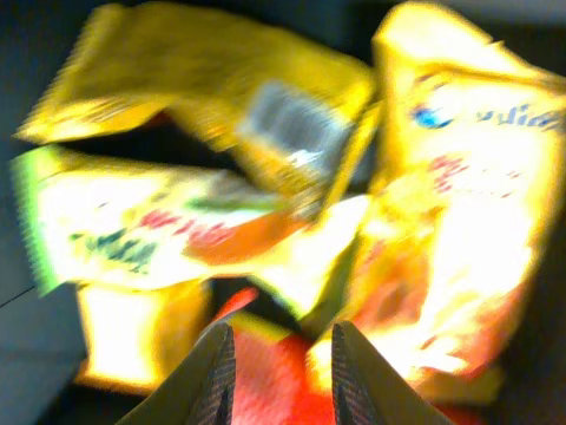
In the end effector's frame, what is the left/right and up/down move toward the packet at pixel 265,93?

0.4 cm left, then 5.7 cm up

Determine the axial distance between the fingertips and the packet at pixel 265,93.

3.4 cm

